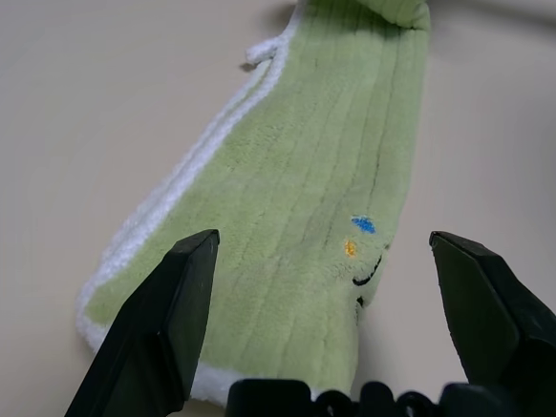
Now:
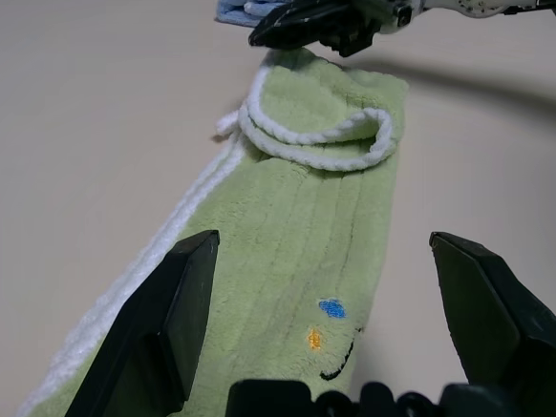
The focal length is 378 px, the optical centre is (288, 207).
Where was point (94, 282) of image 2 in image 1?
[135, 193]
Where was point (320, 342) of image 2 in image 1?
[354, 251]
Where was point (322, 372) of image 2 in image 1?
[354, 278]
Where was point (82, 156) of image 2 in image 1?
[111, 76]
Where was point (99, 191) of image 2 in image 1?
[132, 110]
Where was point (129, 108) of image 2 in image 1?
[154, 30]
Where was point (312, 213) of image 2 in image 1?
[341, 142]
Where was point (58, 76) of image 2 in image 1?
out of view
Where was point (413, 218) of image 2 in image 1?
[435, 154]
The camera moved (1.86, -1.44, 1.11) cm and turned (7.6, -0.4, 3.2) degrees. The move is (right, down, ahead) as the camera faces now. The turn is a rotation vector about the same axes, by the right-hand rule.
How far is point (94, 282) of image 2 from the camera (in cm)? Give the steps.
In image 1: (135, 193)
Lens distortion: small
With the camera's turn undone = (135, 193) rotated by (-7.6, 0.4, -3.2) degrees = (138, 252)
Parallax in x = 138 - 94 = 44 px
Pixels from centre = 138 - 288 = -150 px
Depth = (focal length * move right - pixels from centre * move ahead) / parallax = (378 * 1.86 - (-150) * 1.11) / 44 = (703.08 - (-166.5)) / 44 = 869.58 / 44 = 19.8 cm
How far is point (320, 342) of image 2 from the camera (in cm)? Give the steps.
In image 1: (354, 251)
Lens distortion: small
With the camera's turn undone = (354, 251) rotated by (-7.6, 0.4, -3.2) degrees = (362, 299)
Parallax in y = 299 - 342 = -43 px
Pixels from centre = 299 - 207 = 92 px
Depth = (focal length * move down - pixels from centre * move ahead) / parallax = (378 * (-1.44) - 92 * 1.11) / (-43) = (-544.32 - 102.12) / (-43) = -646.44 / (-43) = 15.0 cm
